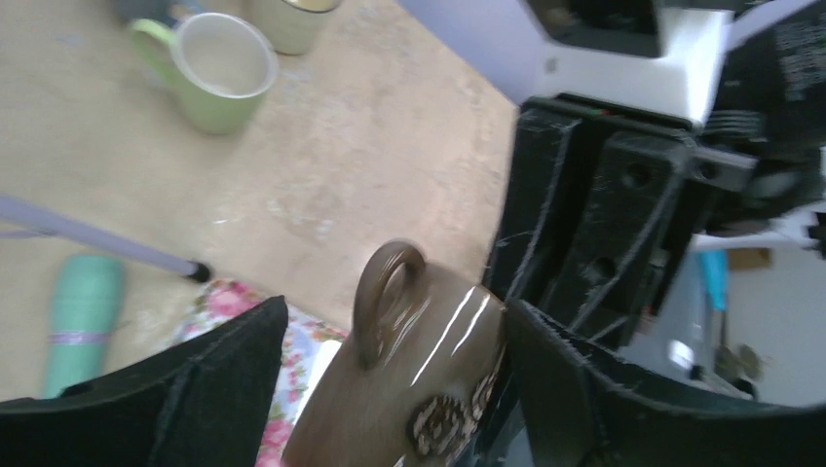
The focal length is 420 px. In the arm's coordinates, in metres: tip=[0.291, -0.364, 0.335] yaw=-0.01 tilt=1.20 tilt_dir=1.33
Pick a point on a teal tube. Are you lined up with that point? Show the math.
Teal tube: pixel (87, 301)
Going straight down, the gripper lands at: (397, 305)
Offset right in the image ≈ -0.125 m
Offset up in the image ≈ 0.026 m
Image right, in the arm's axes = (cos(yaw), sin(yaw)) = (cos(-0.01), sin(-0.01)) = (1.000, -0.010)
Image up, in the arm's axes = (-sin(yaw), cos(yaw)) = (0.010, 1.000)
Move = offset right * image right + offset up * image up = -0.125 * (1.000, -0.010) + 0.026 * (0.010, 1.000) = (-0.125, 0.027) m
Goal = tip + move = (0.291, -0.364) + (-0.125, 0.027) = (0.166, -0.337) m
Distance to move = sqrt((-0.125)^2 + 0.027^2) = 0.128 m
Lined up (within 0.02 m)? 0.128 >= 0.02, so no
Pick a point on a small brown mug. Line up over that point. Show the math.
Small brown mug: pixel (394, 409)
Going straight down, the gripper lands at: (397, 305)
Offset right in the image ≈ -0.001 m
Offset up in the image ≈ -0.034 m
Image right, in the arm's axes = (cos(yaw), sin(yaw)) = (cos(-0.01), sin(-0.01)) = (1.000, -0.010)
Image up, in the arm's axes = (-sin(yaw), cos(yaw)) = (0.010, 1.000)
Move = offset right * image right + offset up * image up = -0.001 * (1.000, -0.010) + (-0.034) * (0.010, 1.000) = (-0.001, -0.034) m
Goal = tip + move = (0.291, -0.364) + (-0.001, -0.034) = (0.290, -0.398) m
Distance to move = sqrt((-0.001)^2 + (-0.034)^2) = 0.034 m
Already lined up (within 0.02 m)? 0.034 >= 0.02, so no
